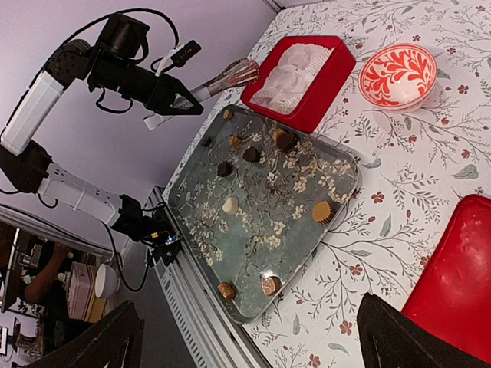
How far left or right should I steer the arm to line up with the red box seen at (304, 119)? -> 9.3cm to the right
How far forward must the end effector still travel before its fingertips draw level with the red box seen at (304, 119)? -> 35.2cm
